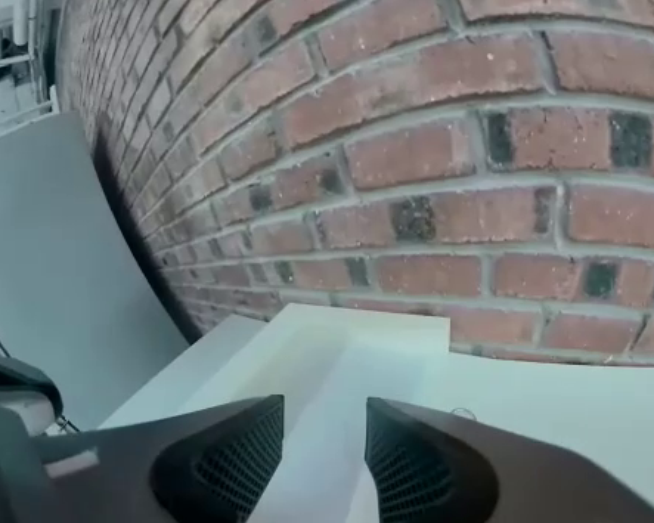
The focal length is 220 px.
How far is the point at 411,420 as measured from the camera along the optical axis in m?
0.072

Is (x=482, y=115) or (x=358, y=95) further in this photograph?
(x=358, y=95)

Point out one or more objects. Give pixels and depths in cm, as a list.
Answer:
- white sheet (321, 368): 23.5 cm

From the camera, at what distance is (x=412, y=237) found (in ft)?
0.691

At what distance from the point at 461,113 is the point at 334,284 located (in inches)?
8.97

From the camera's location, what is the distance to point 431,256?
20.8 cm

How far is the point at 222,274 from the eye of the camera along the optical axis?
0.445 meters

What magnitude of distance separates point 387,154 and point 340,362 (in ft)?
0.728

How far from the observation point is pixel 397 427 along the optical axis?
72 millimetres

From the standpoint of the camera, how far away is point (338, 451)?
0.156 meters

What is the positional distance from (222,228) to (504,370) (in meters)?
0.452

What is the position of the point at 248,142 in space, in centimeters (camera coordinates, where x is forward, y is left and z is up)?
(25.7, 9.5, 14.9)

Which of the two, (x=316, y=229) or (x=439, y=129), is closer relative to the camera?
(x=439, y=129)

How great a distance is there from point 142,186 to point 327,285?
1.843 feet

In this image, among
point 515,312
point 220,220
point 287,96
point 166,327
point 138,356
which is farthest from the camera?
point 166,327

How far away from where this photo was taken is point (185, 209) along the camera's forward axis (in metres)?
0.406

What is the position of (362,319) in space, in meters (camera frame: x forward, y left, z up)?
(0.278, -0.046, -0.075)

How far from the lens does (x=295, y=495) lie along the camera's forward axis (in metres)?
0.126
